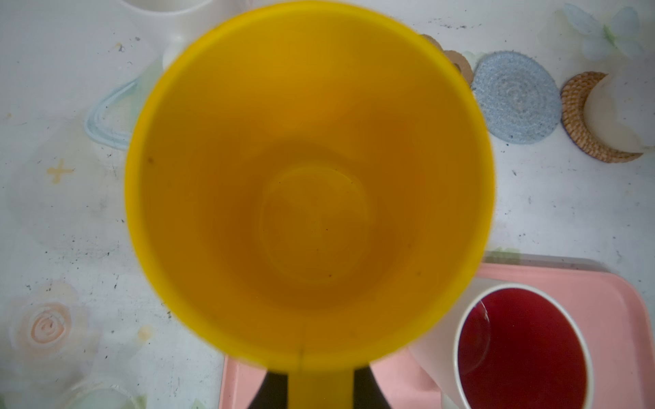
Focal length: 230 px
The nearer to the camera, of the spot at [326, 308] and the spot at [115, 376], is the spot at [326, 308].
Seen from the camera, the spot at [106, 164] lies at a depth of 23.1 cm.
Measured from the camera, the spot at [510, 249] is 23.3 cm away.
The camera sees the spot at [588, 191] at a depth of 25.0 cm.
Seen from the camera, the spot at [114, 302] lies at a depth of 20.7 cm.
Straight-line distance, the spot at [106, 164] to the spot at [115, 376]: 18.2 cm.
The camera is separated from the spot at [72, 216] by 21.9 cm.
